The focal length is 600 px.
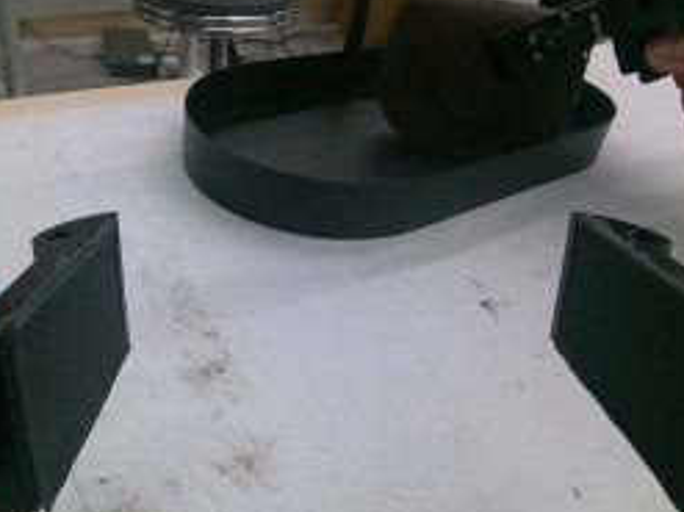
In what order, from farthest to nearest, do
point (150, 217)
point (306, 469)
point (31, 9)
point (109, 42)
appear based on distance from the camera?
point (109, 42) → point (31, 9) → point (150, 217) → point (306, 469)

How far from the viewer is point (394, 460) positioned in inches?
7.32

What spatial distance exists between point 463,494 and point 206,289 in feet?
0.390

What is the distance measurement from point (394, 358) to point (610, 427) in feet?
0.247

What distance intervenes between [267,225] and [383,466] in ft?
0.427

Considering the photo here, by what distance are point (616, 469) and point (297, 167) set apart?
0.208 meters

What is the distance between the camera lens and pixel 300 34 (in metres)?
2.712

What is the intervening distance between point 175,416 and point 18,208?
13.9cm

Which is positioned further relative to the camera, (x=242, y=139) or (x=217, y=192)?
(x=242, y=139)

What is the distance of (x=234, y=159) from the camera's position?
267 millimetres

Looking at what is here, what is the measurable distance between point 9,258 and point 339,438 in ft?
0.489

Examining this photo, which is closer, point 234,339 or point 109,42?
point 234,339

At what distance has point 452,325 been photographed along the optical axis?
243mm

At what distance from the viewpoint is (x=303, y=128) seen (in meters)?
0.370

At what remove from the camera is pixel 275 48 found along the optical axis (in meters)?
2.452

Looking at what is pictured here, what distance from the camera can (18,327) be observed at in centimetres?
6.4

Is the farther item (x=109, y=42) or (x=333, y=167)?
(x=109, y=42)

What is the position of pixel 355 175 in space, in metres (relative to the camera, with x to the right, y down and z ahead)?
(0.007, -0.044, 0.333)

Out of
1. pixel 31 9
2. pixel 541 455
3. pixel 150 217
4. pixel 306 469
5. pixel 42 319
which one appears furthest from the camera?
pixel 31 9

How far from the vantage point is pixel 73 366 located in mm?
78

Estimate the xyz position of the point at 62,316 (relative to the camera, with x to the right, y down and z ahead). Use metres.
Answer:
(-0.036, 0.008, 0.075)

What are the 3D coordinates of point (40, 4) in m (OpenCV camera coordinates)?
(-0.815, -0.681, 1.535)

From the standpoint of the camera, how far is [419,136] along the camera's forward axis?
36.7 cm
